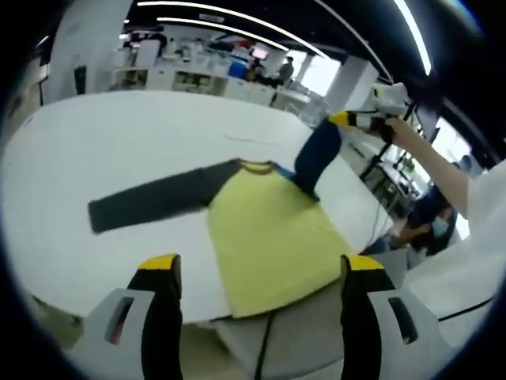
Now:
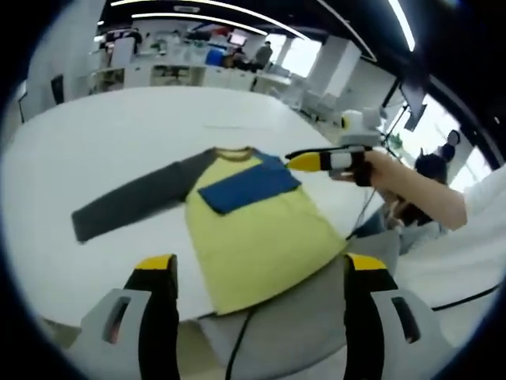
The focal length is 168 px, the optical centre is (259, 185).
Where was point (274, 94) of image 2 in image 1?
[293, 111]
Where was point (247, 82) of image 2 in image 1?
[267, 97]
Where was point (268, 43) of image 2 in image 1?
[290, 59]
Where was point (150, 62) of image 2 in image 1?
[173, 67]
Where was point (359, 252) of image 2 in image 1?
hidden
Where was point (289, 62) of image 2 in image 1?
[308, 80]
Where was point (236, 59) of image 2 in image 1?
[257, 73]
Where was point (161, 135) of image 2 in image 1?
[186, 140]
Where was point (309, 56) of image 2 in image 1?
[328, 75]
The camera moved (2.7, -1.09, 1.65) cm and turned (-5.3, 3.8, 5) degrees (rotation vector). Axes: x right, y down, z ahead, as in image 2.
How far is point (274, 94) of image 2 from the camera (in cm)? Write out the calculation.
Same point in image 1: (293, 111)
Lens distortion: too large to triangulate
Depth by eye: about 219.5 cm
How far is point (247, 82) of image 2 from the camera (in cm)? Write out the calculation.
Same point in image 1: (267, 97)
Lens distortion: too large to triangulate
Depth by eye: about 228.4 cm
